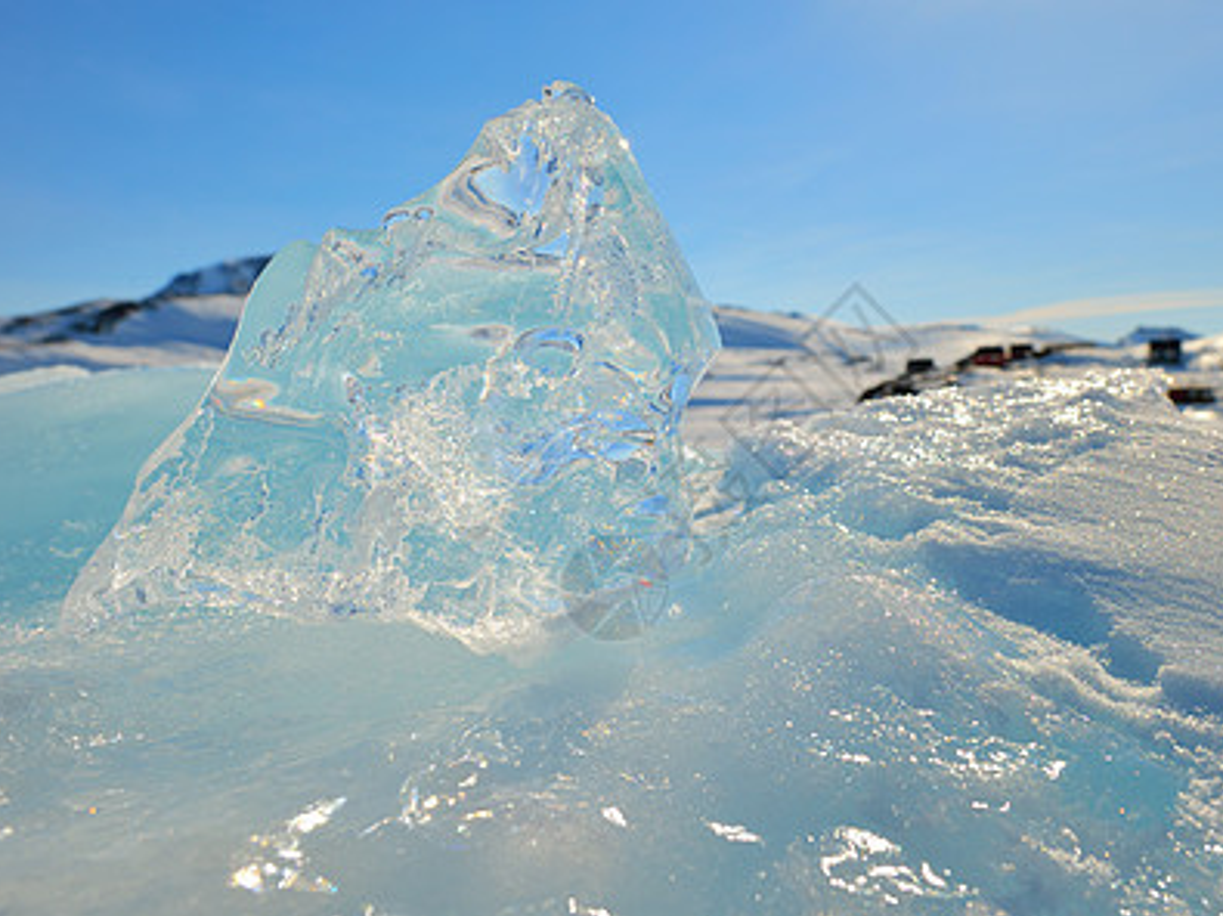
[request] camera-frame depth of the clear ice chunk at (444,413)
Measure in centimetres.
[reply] That's 80.5 centimetres.
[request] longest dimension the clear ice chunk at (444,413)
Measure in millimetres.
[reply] Looks like 550 millimetres.
